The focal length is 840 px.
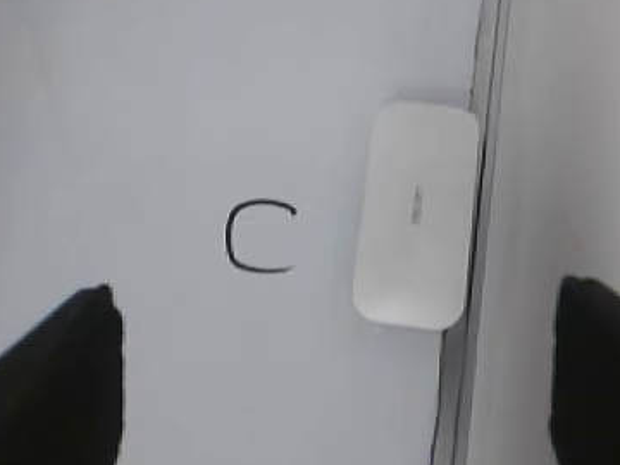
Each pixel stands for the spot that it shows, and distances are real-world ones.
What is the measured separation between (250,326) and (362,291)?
66mm

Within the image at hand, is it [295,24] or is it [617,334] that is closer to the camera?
[617,334]

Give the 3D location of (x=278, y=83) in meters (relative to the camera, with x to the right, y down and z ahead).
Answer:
(-0.020, -0.092, 0.520)

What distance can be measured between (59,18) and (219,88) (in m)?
0.121

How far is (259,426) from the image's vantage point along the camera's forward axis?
468 millimetres

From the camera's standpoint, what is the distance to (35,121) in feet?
1.745

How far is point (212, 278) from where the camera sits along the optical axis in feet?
1.616

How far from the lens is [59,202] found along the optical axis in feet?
1.693

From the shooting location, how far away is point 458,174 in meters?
0.484

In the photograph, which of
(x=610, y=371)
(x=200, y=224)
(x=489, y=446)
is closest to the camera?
(x=610, y=371)

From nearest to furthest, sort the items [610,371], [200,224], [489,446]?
1. [610,371]
2. [489,446]
3. [200,224]

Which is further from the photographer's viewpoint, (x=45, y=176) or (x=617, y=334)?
(x=45, y=176)

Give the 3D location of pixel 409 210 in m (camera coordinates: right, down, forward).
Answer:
(0.057, -0.012, 0.482)

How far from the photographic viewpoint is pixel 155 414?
477 millimetres

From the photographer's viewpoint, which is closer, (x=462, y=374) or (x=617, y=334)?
(x=617, y=334)

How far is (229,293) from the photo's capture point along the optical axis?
1.604ft

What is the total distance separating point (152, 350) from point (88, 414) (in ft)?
1.267

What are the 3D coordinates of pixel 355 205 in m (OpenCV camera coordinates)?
(0.027, -0.016, 0.494)

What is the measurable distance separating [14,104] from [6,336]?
14.5 cm

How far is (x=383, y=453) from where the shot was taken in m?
0.457

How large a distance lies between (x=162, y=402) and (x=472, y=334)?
174mm

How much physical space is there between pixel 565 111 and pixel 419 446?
214mm

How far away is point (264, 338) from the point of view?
0.480 meters
